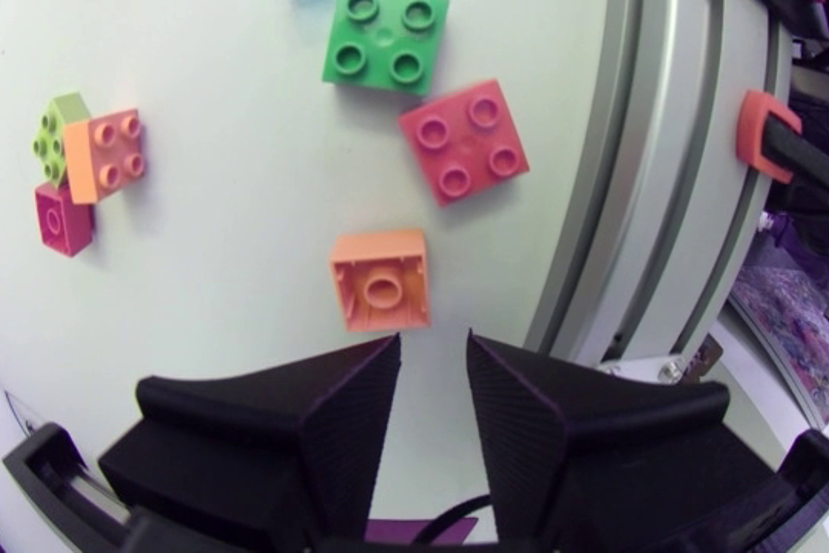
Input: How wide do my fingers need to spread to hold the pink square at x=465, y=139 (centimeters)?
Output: Around 3.1 centimeters, I'd say.
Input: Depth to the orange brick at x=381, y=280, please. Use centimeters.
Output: Around 12.1 centimeters.
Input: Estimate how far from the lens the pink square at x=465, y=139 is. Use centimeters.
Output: Roughly 9.8 centimeters.
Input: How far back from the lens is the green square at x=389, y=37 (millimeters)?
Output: 83 millimeters or so.
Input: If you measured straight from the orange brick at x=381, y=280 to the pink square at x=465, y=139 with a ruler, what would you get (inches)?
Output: Estimated: 2.2 inches.
